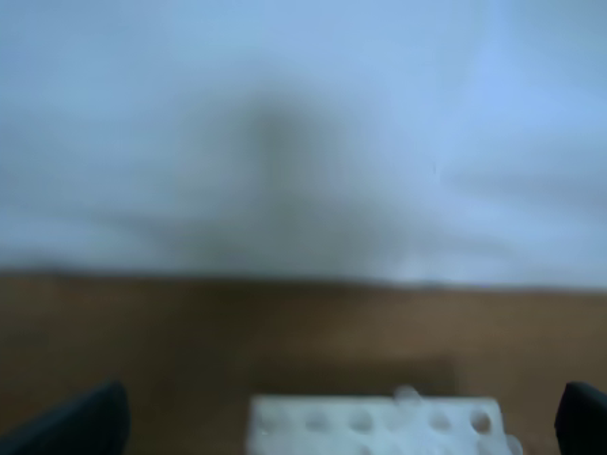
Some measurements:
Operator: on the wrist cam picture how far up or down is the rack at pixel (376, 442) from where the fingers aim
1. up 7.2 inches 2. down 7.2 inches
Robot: 2. down 7.2 inches
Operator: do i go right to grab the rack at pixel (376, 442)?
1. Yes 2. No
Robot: 1. Yes
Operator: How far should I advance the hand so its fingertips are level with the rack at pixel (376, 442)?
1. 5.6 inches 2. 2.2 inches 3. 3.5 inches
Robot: 1. 5.6 inches
